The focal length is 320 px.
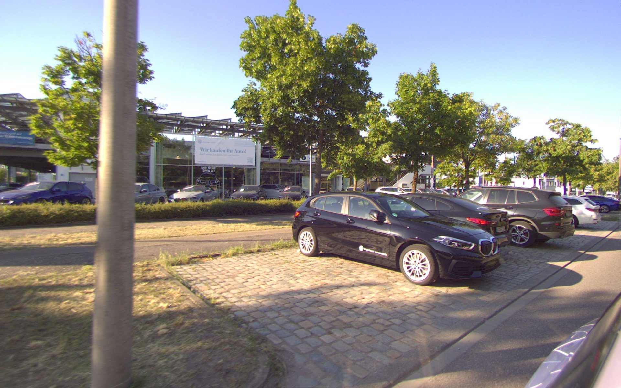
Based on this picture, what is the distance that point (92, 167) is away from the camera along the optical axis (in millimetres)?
11531

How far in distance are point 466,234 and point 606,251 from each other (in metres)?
6.53

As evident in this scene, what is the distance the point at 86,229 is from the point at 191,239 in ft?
11.2

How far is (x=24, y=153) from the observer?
91.4 feet

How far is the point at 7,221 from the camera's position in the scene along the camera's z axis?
960 cm

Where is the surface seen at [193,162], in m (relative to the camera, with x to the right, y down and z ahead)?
(-10.34, -2.50, 29.49)

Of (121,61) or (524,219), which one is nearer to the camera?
(121,61)

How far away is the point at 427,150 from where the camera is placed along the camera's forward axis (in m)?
19.1

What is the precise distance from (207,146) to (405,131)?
1909cm

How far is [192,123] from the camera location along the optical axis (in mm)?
34178

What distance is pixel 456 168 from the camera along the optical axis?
3142 cm

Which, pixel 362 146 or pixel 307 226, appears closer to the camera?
pixel 307 226

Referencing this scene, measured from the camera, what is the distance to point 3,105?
27.0 meters

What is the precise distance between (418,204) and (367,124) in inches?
588

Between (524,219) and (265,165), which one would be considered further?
(265,165)

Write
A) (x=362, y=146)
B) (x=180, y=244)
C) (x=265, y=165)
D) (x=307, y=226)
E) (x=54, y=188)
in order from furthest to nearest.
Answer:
1. (x=265, y=165)
2. (x=362, y=146)
3. (x=54, y=188)
4. (x=180, y=244)
5. (x=307, y=226)

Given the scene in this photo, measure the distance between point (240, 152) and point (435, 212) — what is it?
1037 inches

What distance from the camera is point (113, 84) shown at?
6.88 feet

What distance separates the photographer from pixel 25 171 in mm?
55323

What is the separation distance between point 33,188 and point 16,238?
854cm

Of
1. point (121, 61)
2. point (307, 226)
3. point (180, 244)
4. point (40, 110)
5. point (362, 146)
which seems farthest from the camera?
point (362, 146)

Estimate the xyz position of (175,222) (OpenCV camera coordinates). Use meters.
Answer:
(-4.71, 1.13, 11.58)

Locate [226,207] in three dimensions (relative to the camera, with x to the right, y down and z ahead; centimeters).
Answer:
(-360, 74, 1440)
